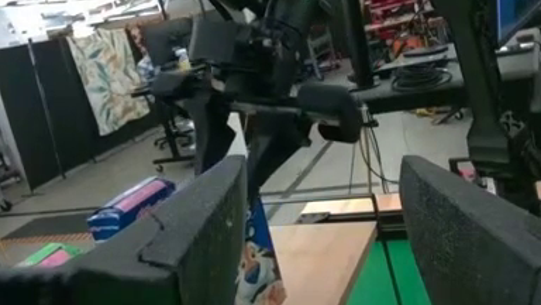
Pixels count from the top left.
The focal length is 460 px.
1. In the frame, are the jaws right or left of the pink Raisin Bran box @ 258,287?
Right.
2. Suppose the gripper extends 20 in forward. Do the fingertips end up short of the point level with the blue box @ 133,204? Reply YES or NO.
NO.
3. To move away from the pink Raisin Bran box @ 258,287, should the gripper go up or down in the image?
Up.
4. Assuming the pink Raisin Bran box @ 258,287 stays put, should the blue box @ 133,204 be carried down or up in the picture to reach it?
Down.
